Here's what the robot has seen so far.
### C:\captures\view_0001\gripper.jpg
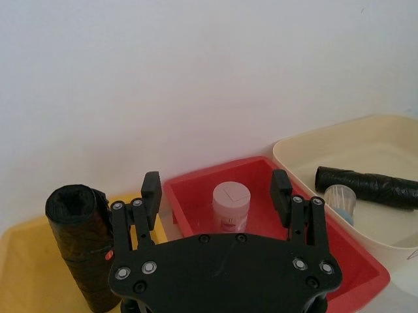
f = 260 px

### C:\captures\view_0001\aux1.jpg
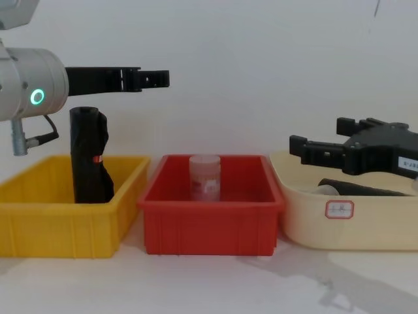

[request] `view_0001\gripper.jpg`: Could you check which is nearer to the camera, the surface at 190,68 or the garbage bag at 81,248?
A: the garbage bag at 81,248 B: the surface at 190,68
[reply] A
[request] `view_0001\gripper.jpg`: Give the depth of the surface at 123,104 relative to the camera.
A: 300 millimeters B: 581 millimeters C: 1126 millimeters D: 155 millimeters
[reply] A
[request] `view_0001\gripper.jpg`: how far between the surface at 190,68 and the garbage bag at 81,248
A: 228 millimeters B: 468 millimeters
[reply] A
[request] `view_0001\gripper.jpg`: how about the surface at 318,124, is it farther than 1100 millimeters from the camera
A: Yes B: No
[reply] B
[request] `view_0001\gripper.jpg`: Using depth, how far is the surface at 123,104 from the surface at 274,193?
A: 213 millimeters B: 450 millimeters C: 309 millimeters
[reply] A
